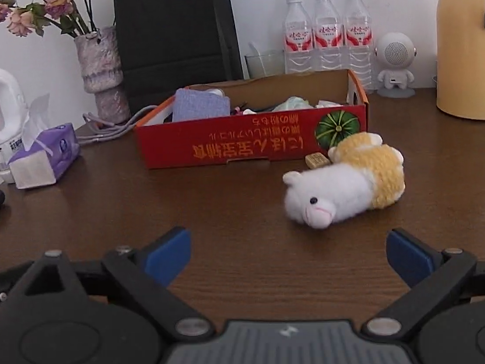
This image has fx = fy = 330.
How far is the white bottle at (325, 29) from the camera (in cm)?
67.1
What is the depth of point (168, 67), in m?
0.644
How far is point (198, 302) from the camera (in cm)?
23.5
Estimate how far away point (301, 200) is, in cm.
29.8
